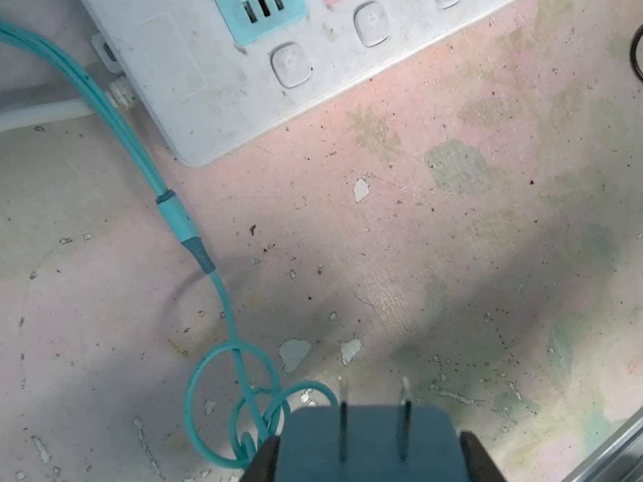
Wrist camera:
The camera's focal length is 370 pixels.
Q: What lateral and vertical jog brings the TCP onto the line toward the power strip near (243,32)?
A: Left: 5.0 centimeters and up: 8.7 centimeters
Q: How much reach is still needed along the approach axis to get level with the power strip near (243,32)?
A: Approximately 10.4 centimeters
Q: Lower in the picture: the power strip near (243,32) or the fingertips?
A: The fingertips
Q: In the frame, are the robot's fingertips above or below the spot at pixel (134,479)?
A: Above
